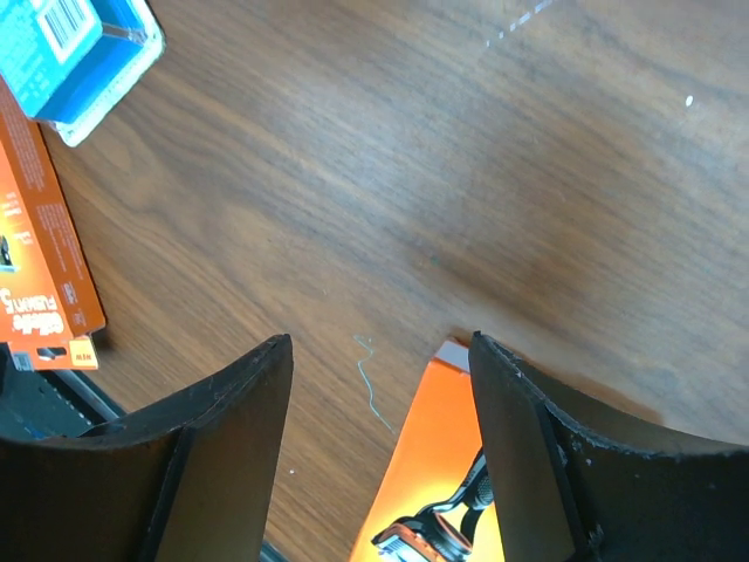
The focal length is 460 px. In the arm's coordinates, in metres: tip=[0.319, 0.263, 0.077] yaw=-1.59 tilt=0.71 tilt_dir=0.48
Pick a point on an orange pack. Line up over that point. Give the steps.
Orange pack: pixel (50, 309)
Where the gripper would land: (437, 292)
Error right in the image ≈ -0.247 m
Error up in the image ≈ -0.033 m
Image right, in the arm's axes = (cos(yaw), sin(yaw)) = (cos(-1.59), sin(-1.59)) = (-0.019, -1.000)
Image up, in the arm's axes = (-sin(yaw), cos(yaw)) = (1.000, -0.019)
Move = error right × image right + error up × image up = -0.247 × (-0.019, -1.000) + (-0.033) × (1.000, -0.019) = (-0.028, 0.248) m
New position = tip + move = (0.319, 0.263) + (-0.028, 0.248) = (0.291, 0.511) m
Length of the move = √((-0.028)² + 0.248²) = 0.250 m
Lined up before the move (within 0.02 m)? 0.250 ≥ 0.02, so no
